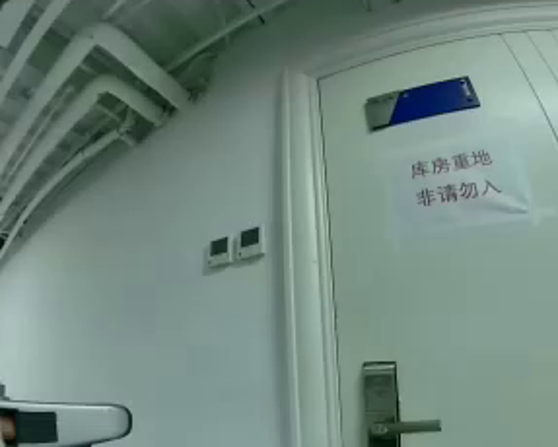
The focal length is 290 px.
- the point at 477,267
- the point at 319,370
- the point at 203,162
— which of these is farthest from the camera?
the point at 203,162

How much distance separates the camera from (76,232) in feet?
5.162

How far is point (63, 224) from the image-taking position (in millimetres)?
1774

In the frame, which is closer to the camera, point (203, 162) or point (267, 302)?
point (267, 302)

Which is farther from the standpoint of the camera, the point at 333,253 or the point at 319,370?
the point at 333,253

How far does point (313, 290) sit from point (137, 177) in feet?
3.463

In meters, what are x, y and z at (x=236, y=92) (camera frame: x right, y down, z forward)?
(-0.165, -0.502, 1.146)

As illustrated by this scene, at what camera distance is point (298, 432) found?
0.521m

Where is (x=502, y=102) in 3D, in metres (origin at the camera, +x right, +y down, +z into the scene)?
(0.506, -0.323, 0.595)

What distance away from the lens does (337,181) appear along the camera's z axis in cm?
75.4

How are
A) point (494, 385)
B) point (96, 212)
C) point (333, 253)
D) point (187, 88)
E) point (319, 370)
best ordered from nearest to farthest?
point (494, 385)
point (319, 370)
point (333, 253)
point (187, 88)
point (96, 212)

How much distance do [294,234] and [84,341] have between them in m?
1.140

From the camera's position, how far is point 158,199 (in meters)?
1.157

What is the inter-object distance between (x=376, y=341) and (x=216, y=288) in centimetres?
47.0

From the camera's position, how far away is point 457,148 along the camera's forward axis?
2.011 ft

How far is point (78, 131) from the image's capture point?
5.085 ft

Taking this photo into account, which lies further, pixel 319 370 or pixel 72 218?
pixel 72 218

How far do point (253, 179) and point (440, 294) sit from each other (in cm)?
60.4

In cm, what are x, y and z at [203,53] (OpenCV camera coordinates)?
(-34.4, -77.6, 132.4)

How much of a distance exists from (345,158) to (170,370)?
794 mm

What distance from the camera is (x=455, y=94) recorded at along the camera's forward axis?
26.31 inches

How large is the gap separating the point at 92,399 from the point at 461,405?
136.8 centimetres

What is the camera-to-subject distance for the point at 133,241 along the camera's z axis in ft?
3.802
